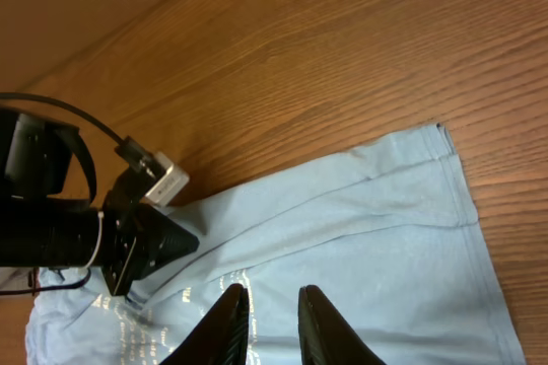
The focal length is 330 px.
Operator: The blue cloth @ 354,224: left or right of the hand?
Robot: Right.
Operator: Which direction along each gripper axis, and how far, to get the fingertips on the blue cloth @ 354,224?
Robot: 83 millimeters right, 108 millimeters down and 215 millimeters forward.
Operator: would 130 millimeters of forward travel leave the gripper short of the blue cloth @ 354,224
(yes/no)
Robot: Yes.
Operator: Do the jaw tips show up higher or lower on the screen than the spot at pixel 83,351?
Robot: Higher.
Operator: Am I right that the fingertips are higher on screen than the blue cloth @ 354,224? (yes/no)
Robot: No.
